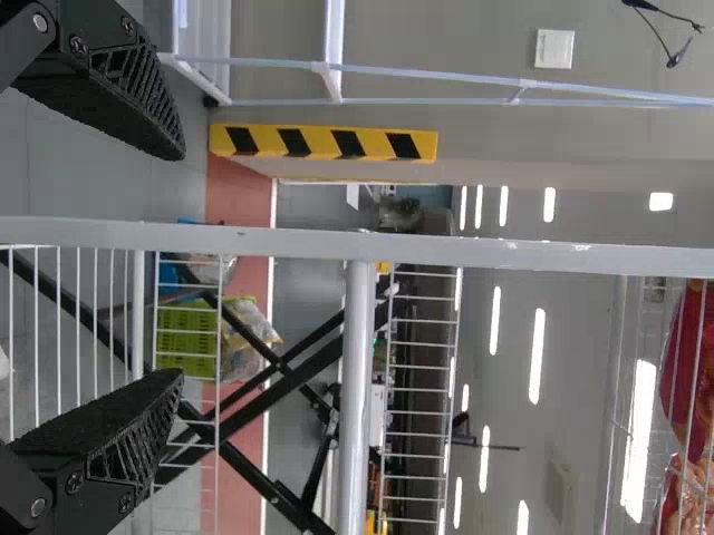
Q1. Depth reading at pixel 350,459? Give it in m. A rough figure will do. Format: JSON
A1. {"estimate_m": 0.3}

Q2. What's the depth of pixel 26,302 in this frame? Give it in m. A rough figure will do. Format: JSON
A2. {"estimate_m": 0.9}

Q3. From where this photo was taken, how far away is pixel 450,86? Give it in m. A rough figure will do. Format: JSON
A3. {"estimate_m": 1.5}

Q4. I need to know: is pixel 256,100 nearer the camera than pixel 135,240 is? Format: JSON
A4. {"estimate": false}

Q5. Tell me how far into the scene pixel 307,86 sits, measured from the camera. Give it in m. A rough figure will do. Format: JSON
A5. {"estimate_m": 1.5}

